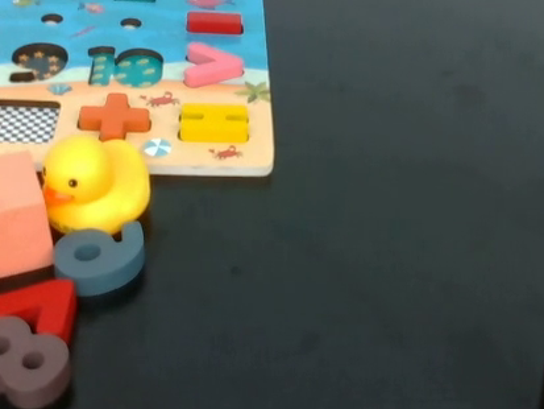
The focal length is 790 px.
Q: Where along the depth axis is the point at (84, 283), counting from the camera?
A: 28.6 centimetres
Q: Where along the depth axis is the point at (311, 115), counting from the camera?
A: 38.0 centimetres
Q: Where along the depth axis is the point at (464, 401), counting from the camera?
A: 27.3 centimetres
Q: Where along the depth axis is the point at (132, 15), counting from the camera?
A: 42.1 centimetres
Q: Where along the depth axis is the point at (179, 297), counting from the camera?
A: 29.4 centimetres
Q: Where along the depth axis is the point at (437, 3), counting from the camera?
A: 46.9 centimetres
